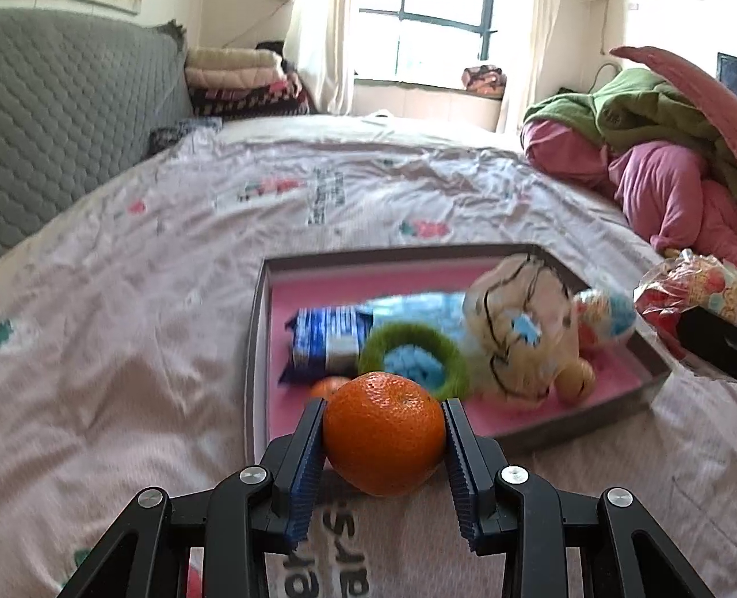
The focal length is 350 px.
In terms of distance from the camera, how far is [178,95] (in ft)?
4.087

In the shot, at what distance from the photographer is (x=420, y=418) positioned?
0.098 m

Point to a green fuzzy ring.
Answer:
(413, 358)

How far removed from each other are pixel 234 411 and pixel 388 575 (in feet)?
0.460

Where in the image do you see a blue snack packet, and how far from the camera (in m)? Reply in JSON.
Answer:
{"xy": [327, 339], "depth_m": 0.239}

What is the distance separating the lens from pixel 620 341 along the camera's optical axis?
229 millimetres

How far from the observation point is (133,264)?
0.340 metres

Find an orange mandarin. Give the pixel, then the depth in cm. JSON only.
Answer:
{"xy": [384, 433], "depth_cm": 9.3}

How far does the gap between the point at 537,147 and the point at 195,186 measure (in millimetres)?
880

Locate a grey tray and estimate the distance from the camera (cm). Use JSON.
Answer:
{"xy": [254, 358], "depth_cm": 22.6}

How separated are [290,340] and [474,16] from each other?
3.888 meters

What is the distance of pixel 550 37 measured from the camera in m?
2.169

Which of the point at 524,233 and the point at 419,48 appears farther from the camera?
the point at 419,48

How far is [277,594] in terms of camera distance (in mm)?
116

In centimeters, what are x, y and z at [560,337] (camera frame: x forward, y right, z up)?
(20.9, 12.6, -2.4)

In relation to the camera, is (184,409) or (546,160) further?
(546,160)

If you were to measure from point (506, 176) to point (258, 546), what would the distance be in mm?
791

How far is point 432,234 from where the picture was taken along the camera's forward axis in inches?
17.97

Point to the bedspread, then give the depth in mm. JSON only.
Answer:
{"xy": [106, 324], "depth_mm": 256}

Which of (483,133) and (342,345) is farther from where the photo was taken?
(483,133)

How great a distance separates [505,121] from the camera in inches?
103.73

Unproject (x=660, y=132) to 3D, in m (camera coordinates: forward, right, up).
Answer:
(0.557, 0.681, 0.410)
